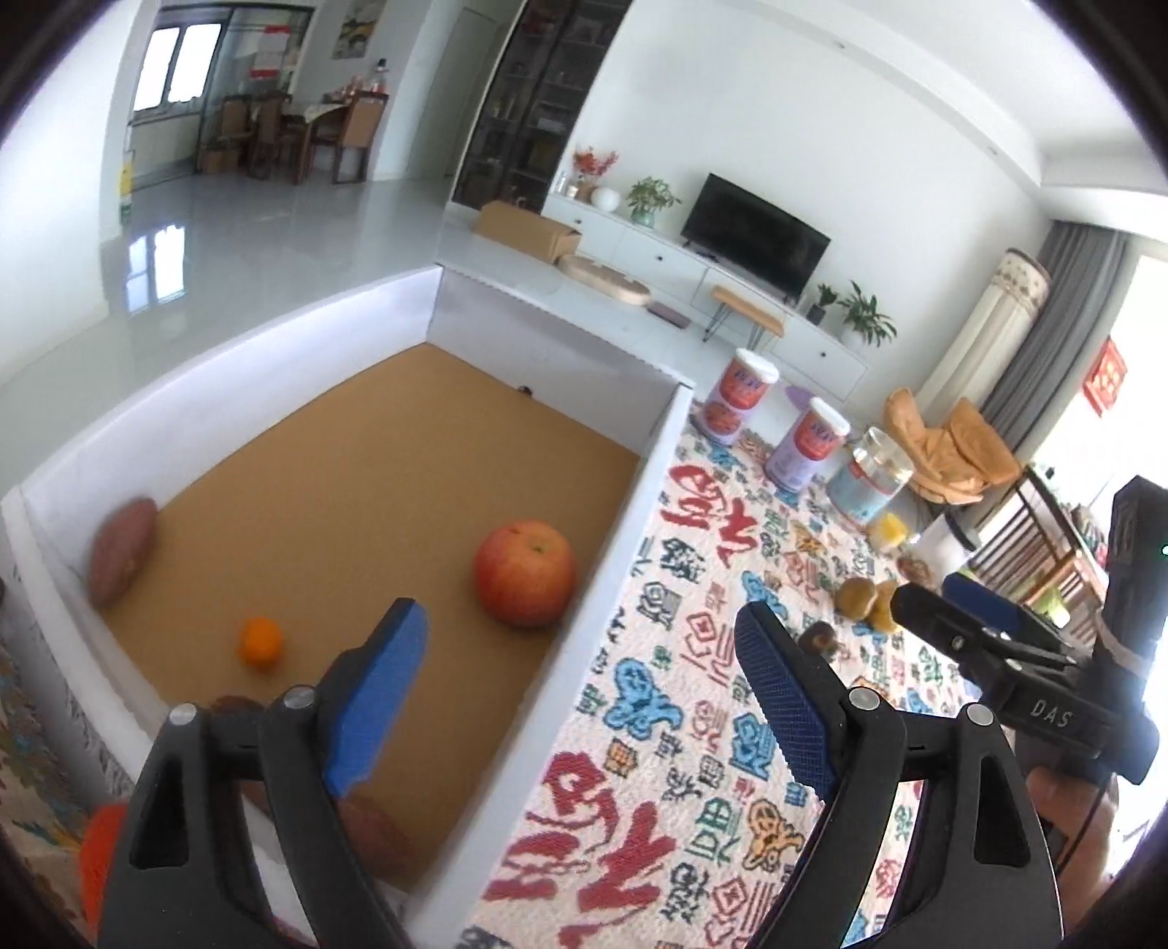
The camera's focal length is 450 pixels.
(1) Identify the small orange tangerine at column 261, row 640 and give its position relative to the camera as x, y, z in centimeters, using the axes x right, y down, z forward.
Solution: (-17.7, 8.8, 19.5)
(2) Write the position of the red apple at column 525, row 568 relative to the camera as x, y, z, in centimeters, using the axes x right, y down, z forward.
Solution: (-3.1, 5.0, 25.8)
